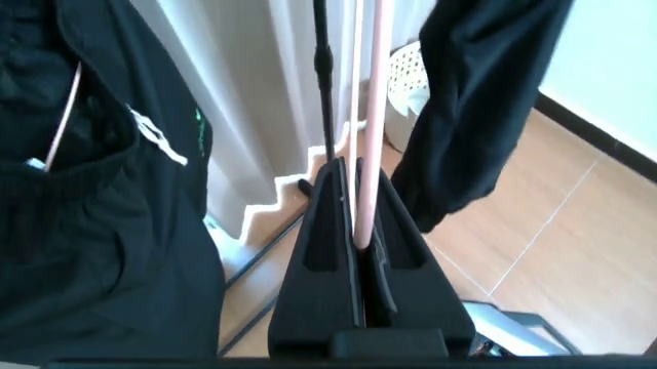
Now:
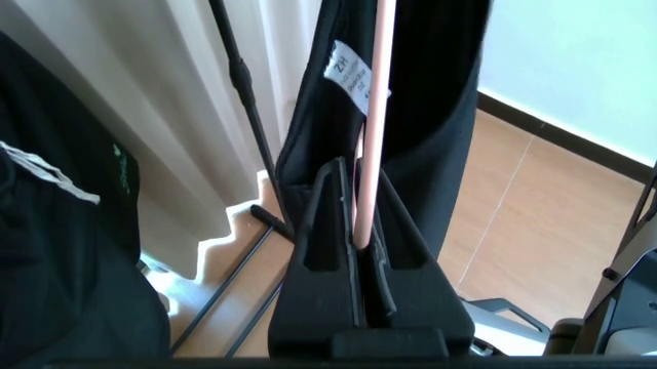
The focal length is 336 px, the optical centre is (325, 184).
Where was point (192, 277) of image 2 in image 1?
[237, 237]
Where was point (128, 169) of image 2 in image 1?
[205, 133]
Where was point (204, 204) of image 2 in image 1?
[259, 172]
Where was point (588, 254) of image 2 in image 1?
[640, 288]
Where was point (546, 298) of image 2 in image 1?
[582, 323]
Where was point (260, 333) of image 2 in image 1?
hidden
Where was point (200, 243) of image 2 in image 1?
[247, 207]
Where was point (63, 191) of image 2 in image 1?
[161, 151]
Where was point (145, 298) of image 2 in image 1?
[208, 250]
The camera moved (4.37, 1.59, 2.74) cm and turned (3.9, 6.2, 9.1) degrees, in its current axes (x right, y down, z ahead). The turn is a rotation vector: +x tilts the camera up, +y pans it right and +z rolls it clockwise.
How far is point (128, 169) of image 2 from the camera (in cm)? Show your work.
Match in image 1: (205, 133)
Lens distortion: small
With the camera's turn undone = (205, 133) rotated by (-3.9, -6.2, -9.1) degrees = (158, 178)
Disparity in x = 158 − 128 = 30 px
Pixels from centre = 158 − 325 = -167 px
Depth = (focal length × move right − pixels from centre × move ahead) / disparity = (336 × 4.37 − (-167) × 2.74) / 30 = (1468.32 − (-457.58)) / 30 = 1925.9 / 30 = 64.2 cm
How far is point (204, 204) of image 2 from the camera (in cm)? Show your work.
Match in image 1: (259, 172)
Lens distortion: small
With the camera's turn undone = (259, 172) rotated by (-3.9, -6.2, -9.1) degrees = (221, 209)
Disparity in x = 221 − 204 = 17 px
Pixels from centre = 221 − 325 = -104 px
Depth = (focal length × move right − pixels from centre × move ahead) / disparity = (336 × 4.37 − (-104) × 2.74) / 17 = (1468.32 − (-284.96)) / 17 = 1753.28 / 17 = 103.1 cm
